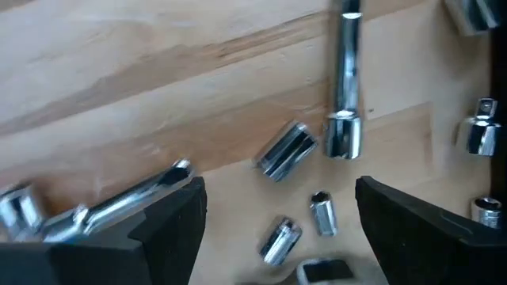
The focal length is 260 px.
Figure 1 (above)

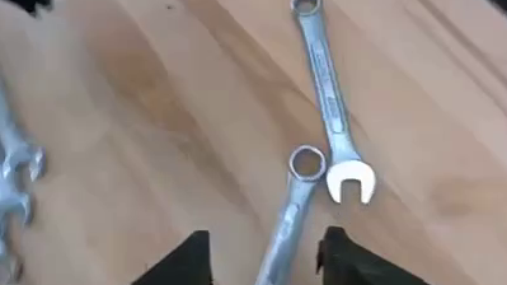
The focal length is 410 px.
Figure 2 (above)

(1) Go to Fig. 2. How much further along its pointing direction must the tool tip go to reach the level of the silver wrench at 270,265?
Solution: 6.8cm
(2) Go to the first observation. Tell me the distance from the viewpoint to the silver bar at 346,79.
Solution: 11.0cm
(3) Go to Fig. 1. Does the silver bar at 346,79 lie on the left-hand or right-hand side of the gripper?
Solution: right
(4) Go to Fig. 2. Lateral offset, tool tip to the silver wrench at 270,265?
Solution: right by 0.7cm
